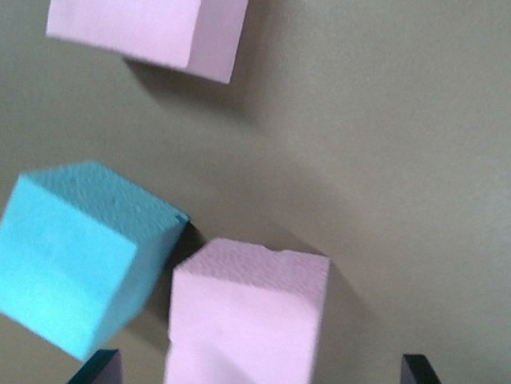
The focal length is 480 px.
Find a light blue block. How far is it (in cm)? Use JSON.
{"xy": [82, 243], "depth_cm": 19.4}
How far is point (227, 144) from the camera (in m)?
0.24
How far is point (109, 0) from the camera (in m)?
0.18
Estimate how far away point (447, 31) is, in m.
0.22
